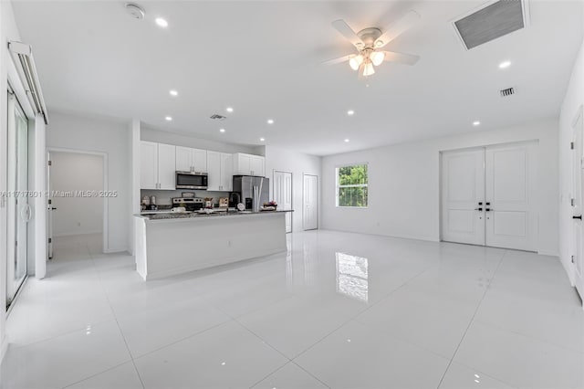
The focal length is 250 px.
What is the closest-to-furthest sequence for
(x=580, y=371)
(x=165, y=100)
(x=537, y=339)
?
(x=580, y=371) < (x=537, y=339) < (x=165, y=100)

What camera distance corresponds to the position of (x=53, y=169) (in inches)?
294

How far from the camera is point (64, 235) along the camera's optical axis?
302 inches

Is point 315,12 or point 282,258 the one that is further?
point 282,258

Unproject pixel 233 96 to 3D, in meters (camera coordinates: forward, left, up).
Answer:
(4.00, 0.93, 1.55)

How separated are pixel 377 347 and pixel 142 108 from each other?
4.99 metres

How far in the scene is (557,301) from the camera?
2854 millimetres

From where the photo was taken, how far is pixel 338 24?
2.04 metres

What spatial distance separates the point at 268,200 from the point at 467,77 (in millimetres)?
5478

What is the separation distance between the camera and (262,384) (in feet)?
5.23

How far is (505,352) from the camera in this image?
1930 mm

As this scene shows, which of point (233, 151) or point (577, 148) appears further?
point (233, 151)

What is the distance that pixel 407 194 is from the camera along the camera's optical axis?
7176mm

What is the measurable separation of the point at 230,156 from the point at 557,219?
24.4 ft

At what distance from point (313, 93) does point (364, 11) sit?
1.73 metres

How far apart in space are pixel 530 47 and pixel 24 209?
21.9 ft

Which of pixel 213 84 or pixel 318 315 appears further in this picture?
pixel 213 84

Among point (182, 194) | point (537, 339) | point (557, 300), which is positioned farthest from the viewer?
point (182, 194)

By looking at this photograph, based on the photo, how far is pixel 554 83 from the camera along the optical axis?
3.54m

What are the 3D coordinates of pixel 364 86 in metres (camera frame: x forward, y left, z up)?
(3.59, -1.03, 1.54)

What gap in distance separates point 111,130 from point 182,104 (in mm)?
2262

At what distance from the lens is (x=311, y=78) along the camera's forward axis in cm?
339

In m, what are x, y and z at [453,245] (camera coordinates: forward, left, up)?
(6.14, -3.94, -1.23)
